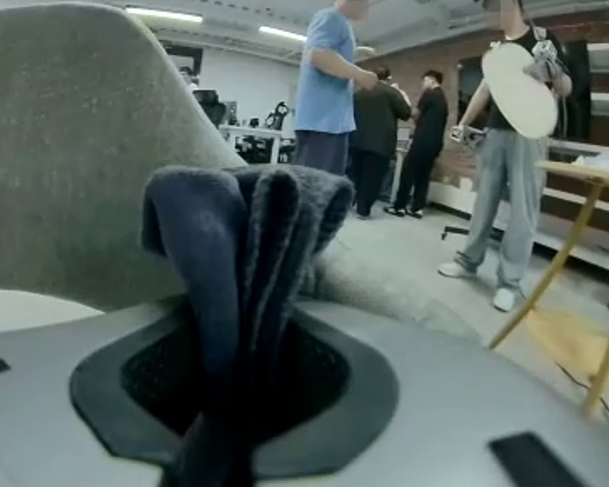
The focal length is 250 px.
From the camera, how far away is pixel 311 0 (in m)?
2.630

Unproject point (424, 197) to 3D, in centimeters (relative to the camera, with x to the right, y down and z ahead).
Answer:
(146.4, -49.2, 303.2)

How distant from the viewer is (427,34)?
9.322ft

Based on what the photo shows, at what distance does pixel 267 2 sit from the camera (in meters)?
2.660

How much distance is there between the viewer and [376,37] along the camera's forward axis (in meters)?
3.584

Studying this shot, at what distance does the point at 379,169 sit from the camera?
2422 mm

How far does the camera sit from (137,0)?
2044mm

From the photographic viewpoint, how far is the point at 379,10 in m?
2.696

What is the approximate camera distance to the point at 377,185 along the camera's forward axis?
8.251 ft

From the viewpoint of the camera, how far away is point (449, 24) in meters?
2.519
